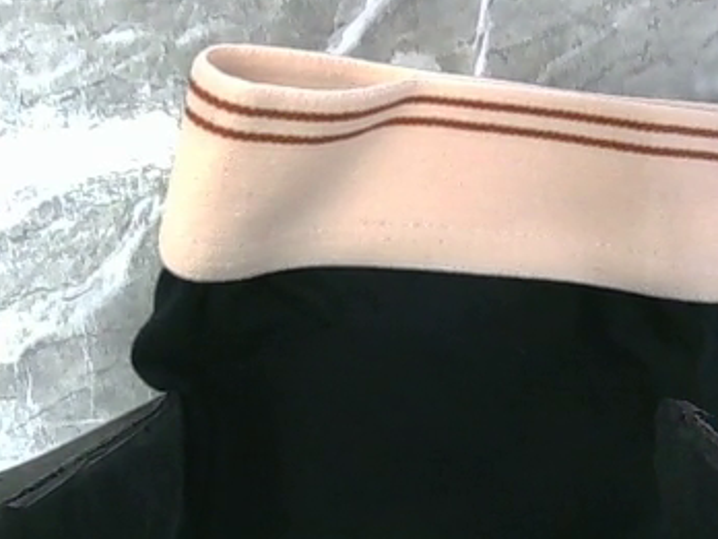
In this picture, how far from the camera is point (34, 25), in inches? Approximately 5.8 inches.
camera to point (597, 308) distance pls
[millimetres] Depth: 155 millimetres.
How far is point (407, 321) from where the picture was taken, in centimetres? Approximately 15.4 centimetres.
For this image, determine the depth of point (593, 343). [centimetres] Roughly 15.6 centimetres from the viewpoint.
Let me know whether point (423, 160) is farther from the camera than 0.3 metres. No
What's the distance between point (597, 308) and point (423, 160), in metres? Best guess: 0.045 metres.
